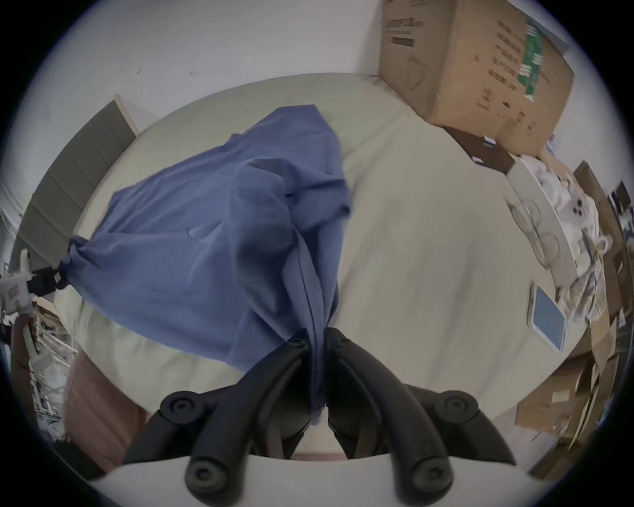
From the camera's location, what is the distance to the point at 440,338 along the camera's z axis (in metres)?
0.15

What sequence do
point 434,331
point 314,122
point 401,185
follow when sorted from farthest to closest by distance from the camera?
point 314,122, point 401,185, point 434,331

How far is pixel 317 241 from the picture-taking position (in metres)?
0.19

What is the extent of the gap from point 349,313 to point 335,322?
1.6 cm

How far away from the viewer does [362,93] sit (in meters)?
0.43

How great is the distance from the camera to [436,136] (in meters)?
0.31

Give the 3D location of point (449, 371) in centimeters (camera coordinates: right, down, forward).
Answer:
(13.6, 12.1, 13.5)

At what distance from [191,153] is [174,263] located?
0.950ft

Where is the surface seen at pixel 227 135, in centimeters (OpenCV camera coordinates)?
(-20.3, -26.7, 33.9)

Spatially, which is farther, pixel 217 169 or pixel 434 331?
pixel 217 169

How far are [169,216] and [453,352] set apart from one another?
0.42 m

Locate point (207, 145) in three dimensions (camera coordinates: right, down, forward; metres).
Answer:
(-0.245, -0.243, 0.330)

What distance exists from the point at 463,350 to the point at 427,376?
5.1cm

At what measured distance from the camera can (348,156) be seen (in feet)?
0.88

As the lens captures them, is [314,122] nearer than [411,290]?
No

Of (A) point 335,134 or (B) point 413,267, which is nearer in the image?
(B) point 413,267

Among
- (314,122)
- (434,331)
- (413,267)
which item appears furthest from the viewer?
(314,122)

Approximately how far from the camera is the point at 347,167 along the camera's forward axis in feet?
0.84

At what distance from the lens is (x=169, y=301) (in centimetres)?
18.0

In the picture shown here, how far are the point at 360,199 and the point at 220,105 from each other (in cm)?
67.7

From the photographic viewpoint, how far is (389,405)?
0.146ft

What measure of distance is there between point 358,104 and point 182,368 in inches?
24.79

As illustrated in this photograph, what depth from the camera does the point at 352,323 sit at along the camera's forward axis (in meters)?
0.17
